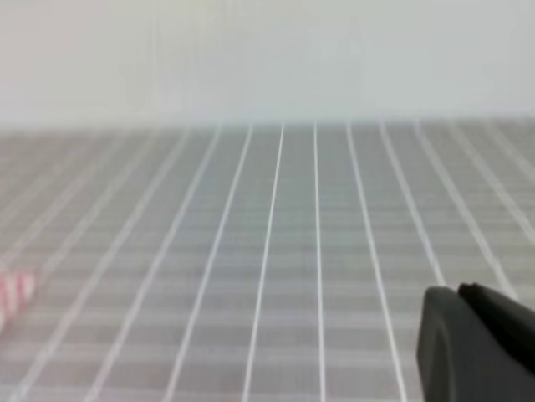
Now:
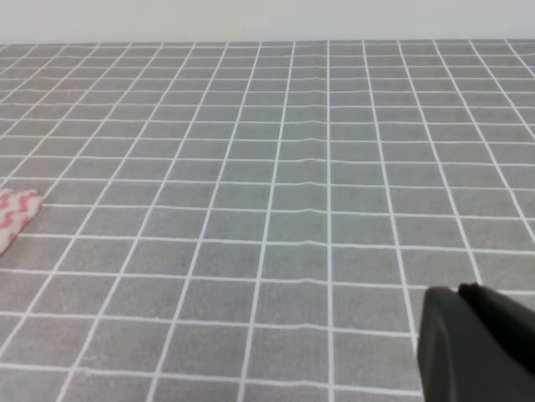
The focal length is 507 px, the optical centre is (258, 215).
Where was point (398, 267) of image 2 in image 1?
[391, 338]
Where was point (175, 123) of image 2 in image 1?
[171, 202]
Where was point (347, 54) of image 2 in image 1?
[332, 136]
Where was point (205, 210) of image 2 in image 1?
[200, 285]
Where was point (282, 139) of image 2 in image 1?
[274, 215]
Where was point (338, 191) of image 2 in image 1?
[330, 264]
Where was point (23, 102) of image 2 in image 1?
[23, 185]
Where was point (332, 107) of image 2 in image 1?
[320, 185]
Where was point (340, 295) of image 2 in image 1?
[335, 366]
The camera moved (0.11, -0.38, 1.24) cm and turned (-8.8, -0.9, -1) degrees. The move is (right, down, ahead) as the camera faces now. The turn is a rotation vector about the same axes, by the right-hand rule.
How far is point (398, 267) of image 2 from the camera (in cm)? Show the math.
Same point in image 1: (391, 338)
Lens distortion: small
Without the rotation = (391, 338) rotated by (8.8, 0.9, 1) degrees = (395, 261)
Shift in y = 261 − 267 = -6 px, too small to triangulate
Depth ≈ 33.4 cm
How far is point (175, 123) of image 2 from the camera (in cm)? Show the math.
Same point in image 1: (171, 202)
Lens distortion: small
Without the rotation = (171, 202) rotated by (8.8, 0.9, 1) degrees = (179, 122)
Shift in x = 179 − 175 = 4 px, too small to triangulate
Depth ≈ 53.0 cm
